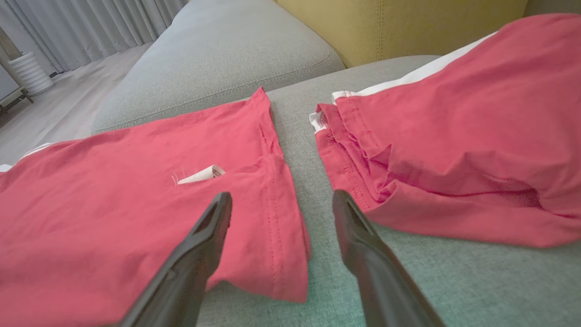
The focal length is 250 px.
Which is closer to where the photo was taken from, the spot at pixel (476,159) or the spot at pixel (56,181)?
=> the spot at pixel (476,159)
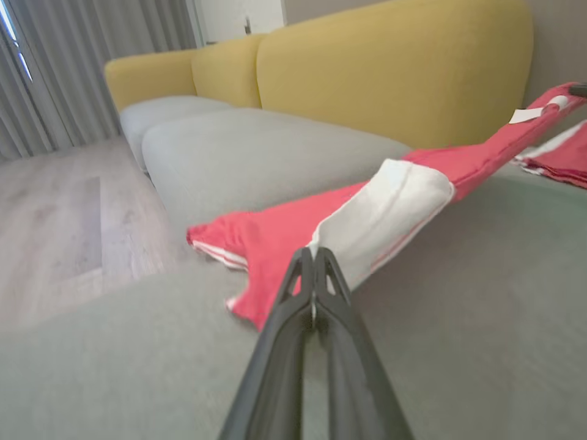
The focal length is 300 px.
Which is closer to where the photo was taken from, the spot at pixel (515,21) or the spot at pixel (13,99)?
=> the spot at pixel (515,21)
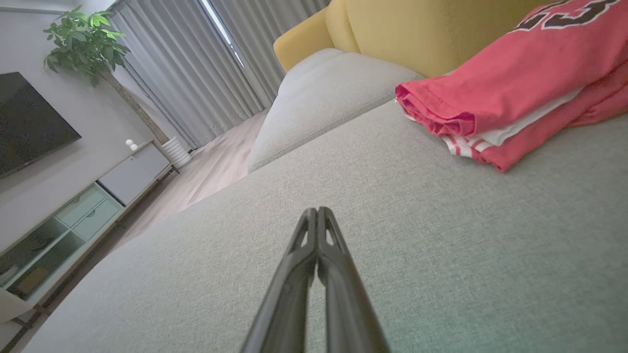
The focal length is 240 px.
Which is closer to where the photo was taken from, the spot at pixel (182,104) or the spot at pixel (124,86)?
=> the spot at pixel (124,86)
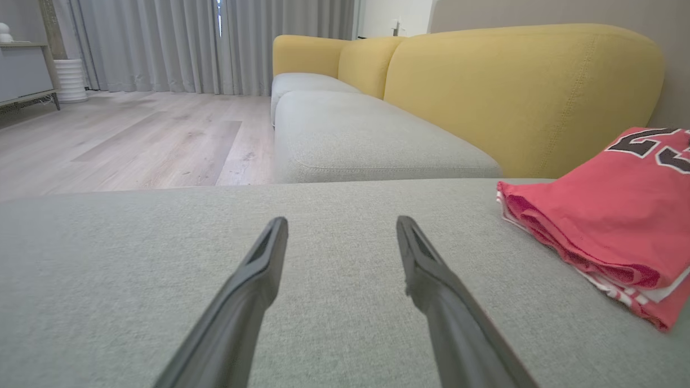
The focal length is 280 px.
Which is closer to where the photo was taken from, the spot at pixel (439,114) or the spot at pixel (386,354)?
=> the spot at pixel (386,354)
